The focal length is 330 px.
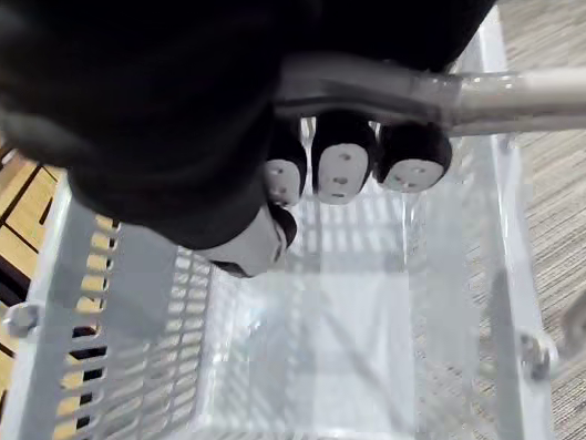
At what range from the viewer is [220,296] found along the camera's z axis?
1.099 feet

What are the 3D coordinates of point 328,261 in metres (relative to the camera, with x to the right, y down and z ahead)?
(0.037, 0.043, 0.351)

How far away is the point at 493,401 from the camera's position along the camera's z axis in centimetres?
13.5

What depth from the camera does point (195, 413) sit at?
0.30m

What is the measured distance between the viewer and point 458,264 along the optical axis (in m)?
0.20

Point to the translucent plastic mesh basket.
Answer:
[74, 357]

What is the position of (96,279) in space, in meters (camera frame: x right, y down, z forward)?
(-0.138, 0.042, 0.228)

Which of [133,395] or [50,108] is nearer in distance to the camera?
[50,108]

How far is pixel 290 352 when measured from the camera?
0.34 m

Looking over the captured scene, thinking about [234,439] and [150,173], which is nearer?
[150,173]

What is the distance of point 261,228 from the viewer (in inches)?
3.95

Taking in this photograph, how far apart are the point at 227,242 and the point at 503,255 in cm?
10.7

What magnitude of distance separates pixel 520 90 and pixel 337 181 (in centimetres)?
4.8

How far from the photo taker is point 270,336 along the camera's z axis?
333mm

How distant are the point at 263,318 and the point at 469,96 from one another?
0.30 m

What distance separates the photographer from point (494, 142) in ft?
0.46

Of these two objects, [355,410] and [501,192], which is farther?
[355,410]

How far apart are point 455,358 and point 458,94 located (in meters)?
0.17
